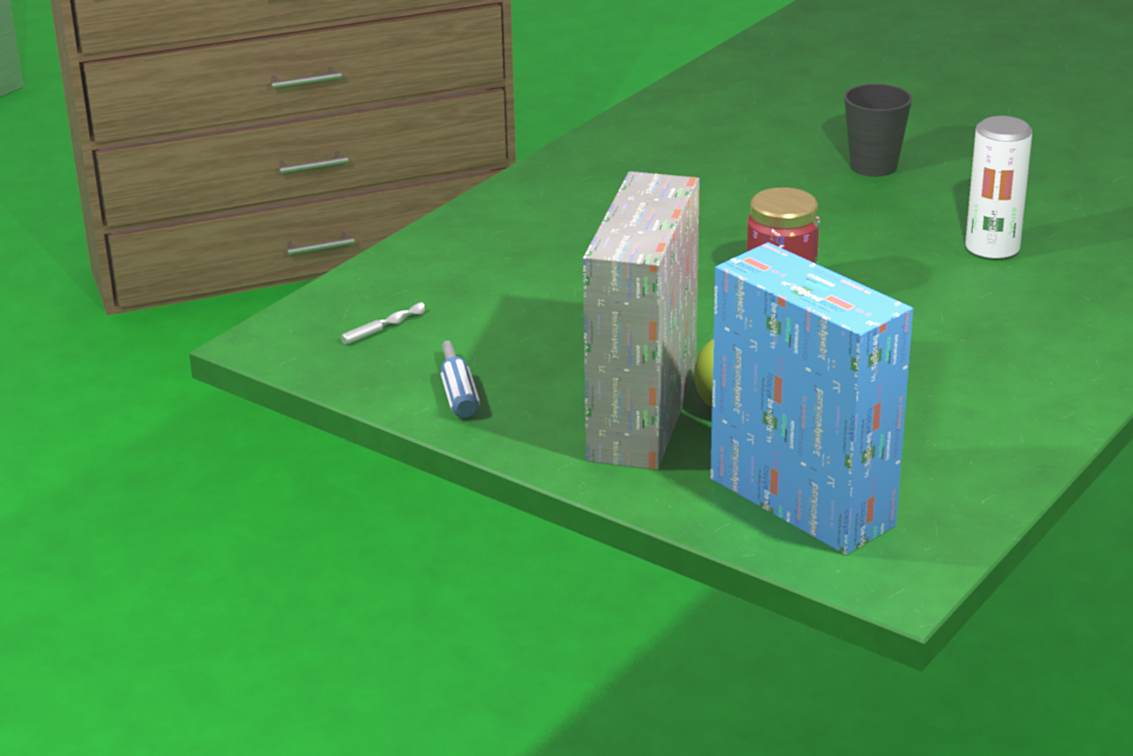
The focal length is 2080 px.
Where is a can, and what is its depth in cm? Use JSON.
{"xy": [998, 187], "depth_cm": 200.8}
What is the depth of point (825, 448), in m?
1.604
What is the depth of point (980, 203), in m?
2.026
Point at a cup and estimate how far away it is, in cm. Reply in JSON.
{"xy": [875, 127], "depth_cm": 218.3}
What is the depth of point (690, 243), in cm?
177.3
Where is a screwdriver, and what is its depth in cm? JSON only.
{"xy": [458, 384], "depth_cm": 181.9}
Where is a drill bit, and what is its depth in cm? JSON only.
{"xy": [380, 324], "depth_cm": 194.5}
